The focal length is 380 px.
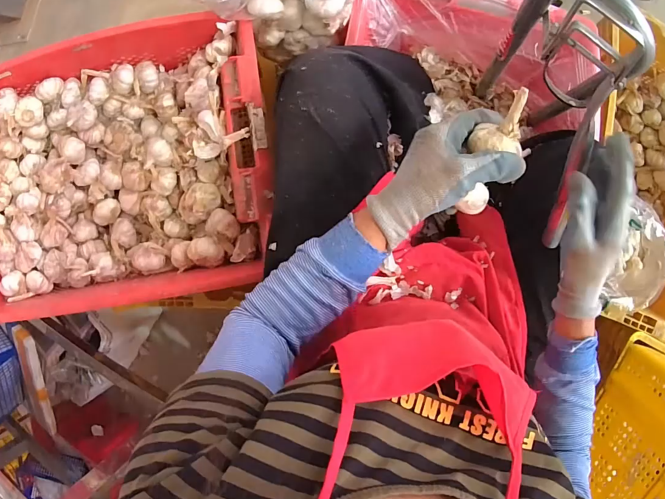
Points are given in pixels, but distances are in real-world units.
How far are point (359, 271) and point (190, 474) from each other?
0.240m

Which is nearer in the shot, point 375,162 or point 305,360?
point 305,360

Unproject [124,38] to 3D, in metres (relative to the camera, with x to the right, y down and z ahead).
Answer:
(-0.328, -0.356, 0.475)

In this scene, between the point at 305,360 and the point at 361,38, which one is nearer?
the point at 305,360

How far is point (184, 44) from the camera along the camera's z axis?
0.547 m

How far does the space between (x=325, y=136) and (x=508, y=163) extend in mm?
197

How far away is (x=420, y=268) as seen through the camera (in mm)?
473

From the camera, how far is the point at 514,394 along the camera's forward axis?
25.9cm

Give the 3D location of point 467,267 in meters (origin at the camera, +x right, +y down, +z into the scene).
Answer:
(0.180, 0.022, 0.474)

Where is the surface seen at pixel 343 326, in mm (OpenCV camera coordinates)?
(13, 89, 429)

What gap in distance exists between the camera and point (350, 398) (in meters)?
0.234

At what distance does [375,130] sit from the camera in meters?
0.444

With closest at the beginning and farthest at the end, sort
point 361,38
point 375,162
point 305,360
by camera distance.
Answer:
point 305,360 → point 375,162 → point 361,38

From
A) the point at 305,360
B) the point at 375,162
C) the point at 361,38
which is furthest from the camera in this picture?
the point at 361,38

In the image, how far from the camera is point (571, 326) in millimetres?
320

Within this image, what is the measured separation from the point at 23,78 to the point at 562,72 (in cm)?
92.6

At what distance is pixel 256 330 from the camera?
0.359m

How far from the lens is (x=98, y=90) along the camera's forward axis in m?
0.526

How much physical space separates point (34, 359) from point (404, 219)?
0.926 meters

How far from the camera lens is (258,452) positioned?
19.7 cm

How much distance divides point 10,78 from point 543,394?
91.4cm

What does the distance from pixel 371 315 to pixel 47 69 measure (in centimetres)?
65.9
